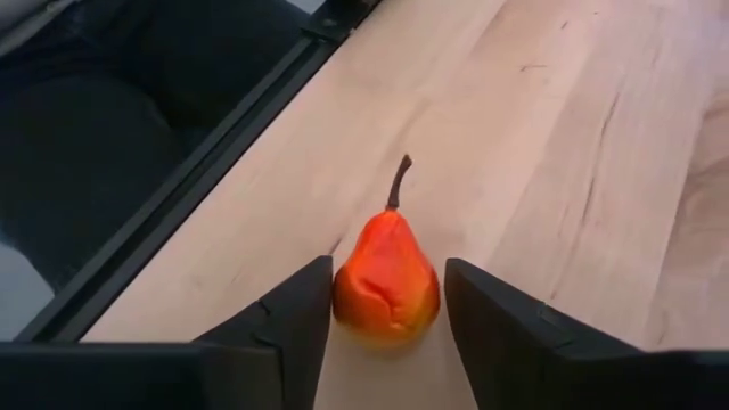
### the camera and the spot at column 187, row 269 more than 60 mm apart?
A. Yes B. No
A. Yes

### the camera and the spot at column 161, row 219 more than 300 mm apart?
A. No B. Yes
A. No

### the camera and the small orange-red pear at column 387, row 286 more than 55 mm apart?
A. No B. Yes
B. Yes

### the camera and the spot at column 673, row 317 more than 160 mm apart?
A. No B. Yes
A. No

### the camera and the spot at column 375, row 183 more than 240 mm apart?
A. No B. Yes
A. No

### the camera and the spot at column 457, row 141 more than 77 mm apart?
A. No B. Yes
B. Yes

